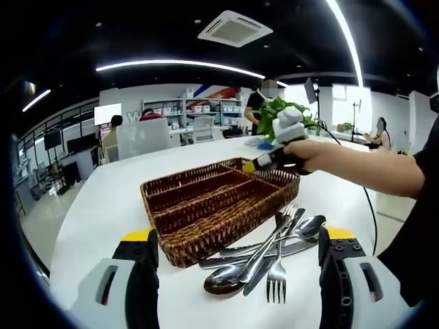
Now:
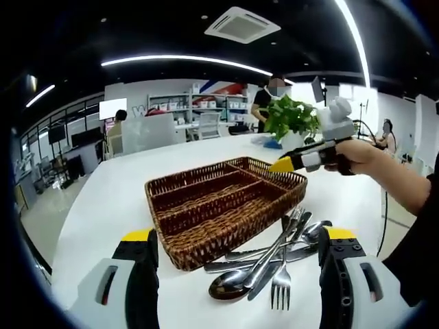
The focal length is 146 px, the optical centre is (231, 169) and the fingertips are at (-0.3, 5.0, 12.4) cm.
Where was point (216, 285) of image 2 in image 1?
[211, 280]
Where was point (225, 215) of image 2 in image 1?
[219, 213]
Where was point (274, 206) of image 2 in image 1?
[267, 203]
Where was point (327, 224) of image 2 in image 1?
[321, 220]
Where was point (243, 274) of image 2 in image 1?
[238, 269]
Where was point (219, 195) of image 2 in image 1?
[212, 194]
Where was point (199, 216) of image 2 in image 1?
[194, 215]
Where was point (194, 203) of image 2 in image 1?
[189, 202]
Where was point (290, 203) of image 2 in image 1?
[283, 200]
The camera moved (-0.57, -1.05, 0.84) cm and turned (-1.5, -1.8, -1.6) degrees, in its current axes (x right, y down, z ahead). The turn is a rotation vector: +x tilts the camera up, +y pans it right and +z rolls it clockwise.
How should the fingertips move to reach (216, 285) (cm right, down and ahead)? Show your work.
Match in image 1: (211, 280)
Lens distortion: too large to triangulate
Depth by eye: about 13.1 cm
Right of the camera: about -1.8 cm
Down from the camera: about 13.9 cm
Offset = (right, down, depth) - fingertips = (-1.8, 13.9, 13.1) - (-0.3, 5.0, 12.4) = (-1.5, 8.9, 0.7) cm
Between the fingers? no
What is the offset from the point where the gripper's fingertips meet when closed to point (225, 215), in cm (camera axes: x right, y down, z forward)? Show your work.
Match in image 1: (219, 213)
Lens distortion: small
Corrected for the turn = (219, 213) rotated by (1.5, 1.8, 1.6) degrees = (223, 208)
Disparity in y = 208 - 215 = -7 px, too small to triangulate
Depth by eye: about 28.8 cm
Right of the camera: about -1.4 cm
Down from the camera: about 9.5 cm
Offset = (right, down, depth) - fingertips = (-1.4, 9.5, 28.8) - (-0.3, 5.0, 12.4) = (-1.1, 4.5, 16.4) cm
Between the fingers? no
